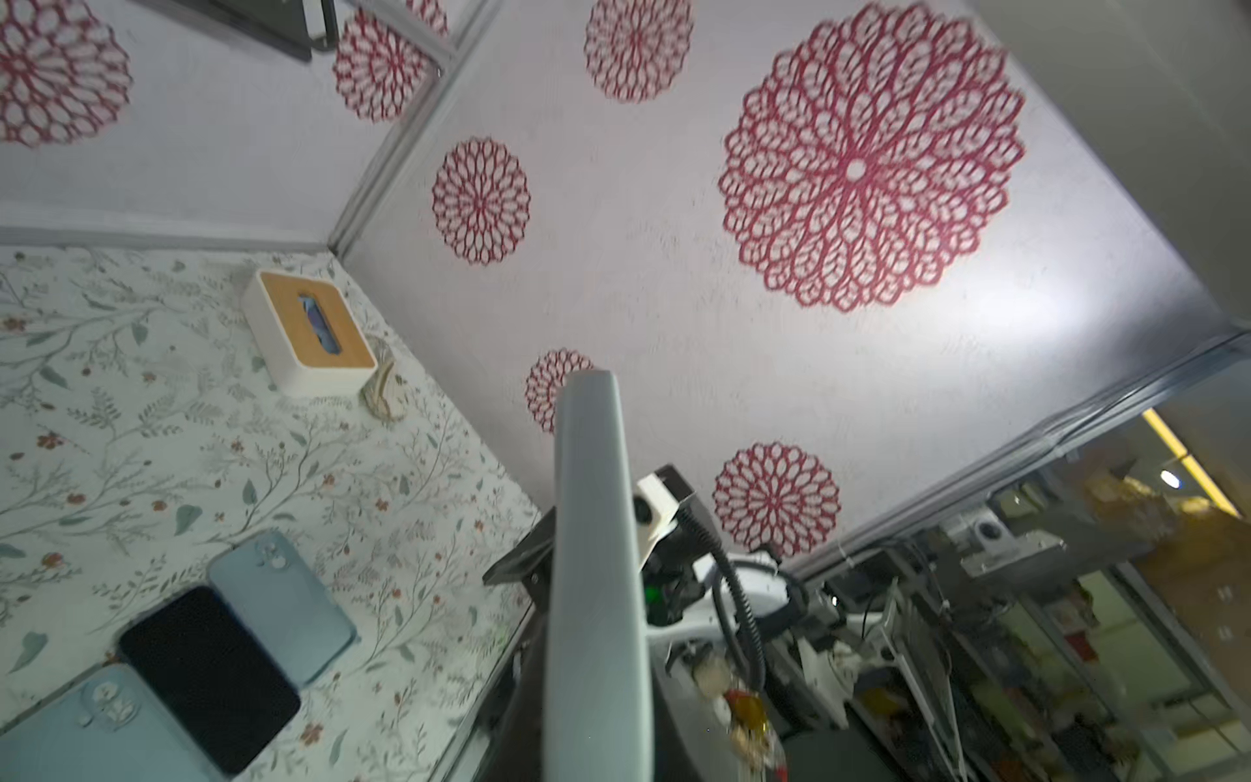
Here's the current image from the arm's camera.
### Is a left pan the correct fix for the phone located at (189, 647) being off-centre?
Yes

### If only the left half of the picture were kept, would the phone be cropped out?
No

